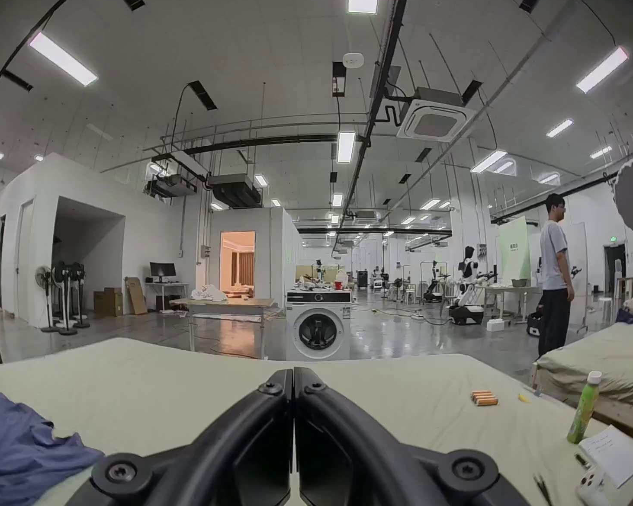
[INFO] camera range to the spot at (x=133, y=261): 4.9 m.
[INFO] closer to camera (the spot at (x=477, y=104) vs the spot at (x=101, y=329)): The spot at (x=101, y=329).
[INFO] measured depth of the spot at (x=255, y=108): 5.7 m.
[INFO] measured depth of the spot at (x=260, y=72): 4.4 m.
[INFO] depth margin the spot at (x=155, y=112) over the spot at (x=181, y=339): 1.8 m.
